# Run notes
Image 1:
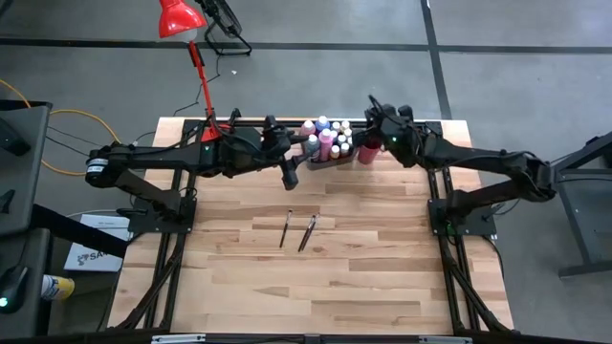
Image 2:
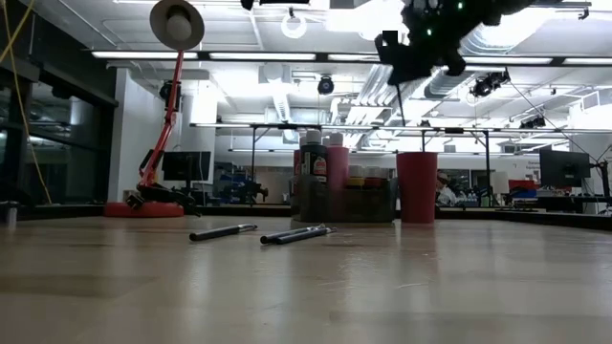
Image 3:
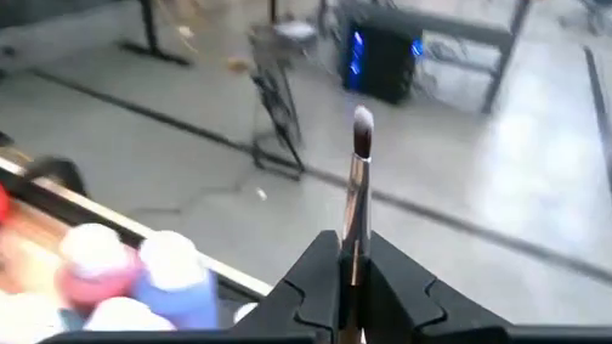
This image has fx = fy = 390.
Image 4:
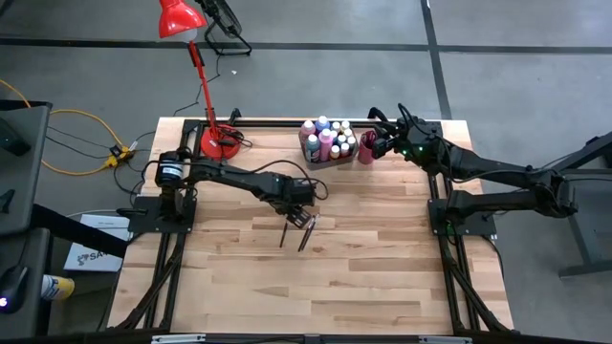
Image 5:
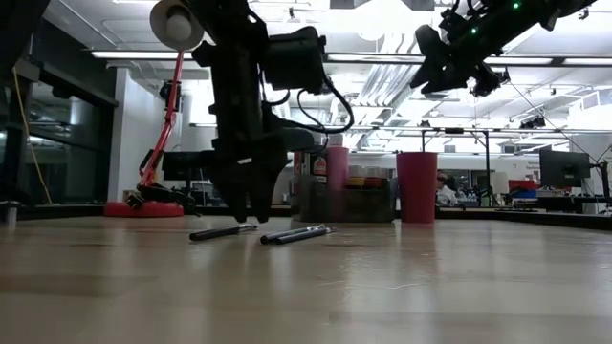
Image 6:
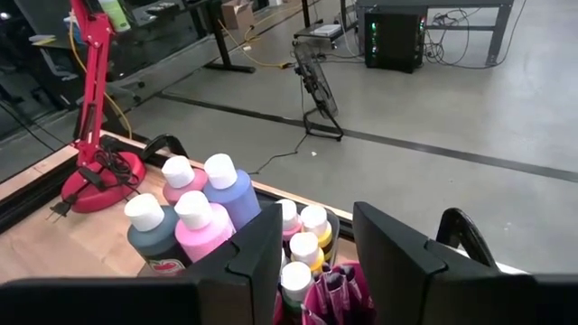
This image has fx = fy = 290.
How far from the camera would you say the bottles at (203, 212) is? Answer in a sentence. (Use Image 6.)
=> The camera is separated from the bottles at (203, 212) by 0.8 feet.
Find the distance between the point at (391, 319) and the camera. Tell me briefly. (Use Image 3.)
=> The depth of the point at (391, 319) is 0.2 feet.
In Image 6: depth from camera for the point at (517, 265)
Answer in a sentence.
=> The z-distance from the camera to the point at (517, 265) is 3.8 feet.
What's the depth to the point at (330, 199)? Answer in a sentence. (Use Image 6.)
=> From the look of it, the point at (330, 199) is 5.2 feet from the camera.
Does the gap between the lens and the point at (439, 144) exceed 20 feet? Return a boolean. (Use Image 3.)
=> False
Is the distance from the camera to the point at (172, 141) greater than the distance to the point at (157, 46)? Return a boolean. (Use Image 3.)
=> False
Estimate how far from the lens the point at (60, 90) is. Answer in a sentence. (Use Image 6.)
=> Seen from the camera, the point at (60, 90) lies at a depth of 9.7 feet.
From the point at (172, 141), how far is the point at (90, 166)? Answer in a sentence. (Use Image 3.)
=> The distance separating the point at (172, 141) and the point at (90, 166) is roughly 1.4 feet.
